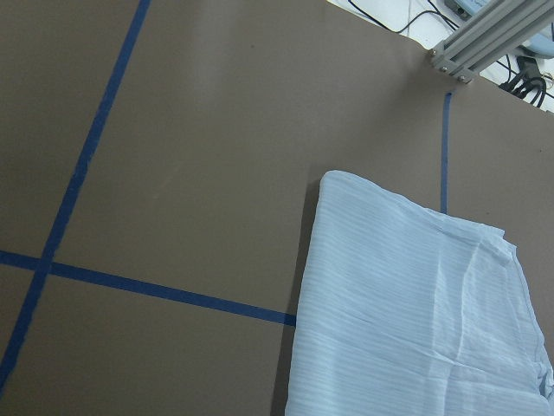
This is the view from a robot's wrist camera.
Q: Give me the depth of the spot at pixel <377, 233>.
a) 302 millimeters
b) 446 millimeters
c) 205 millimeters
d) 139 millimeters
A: b)
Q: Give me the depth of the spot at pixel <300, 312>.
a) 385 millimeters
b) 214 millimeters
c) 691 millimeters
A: a)
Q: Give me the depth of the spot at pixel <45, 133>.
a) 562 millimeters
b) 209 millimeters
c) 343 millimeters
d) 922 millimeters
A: c)
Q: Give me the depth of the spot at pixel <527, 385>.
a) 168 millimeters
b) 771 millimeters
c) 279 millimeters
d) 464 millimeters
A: d)
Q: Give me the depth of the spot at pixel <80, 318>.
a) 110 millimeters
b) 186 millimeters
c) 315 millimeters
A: c)
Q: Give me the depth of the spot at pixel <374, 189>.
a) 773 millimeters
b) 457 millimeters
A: b)
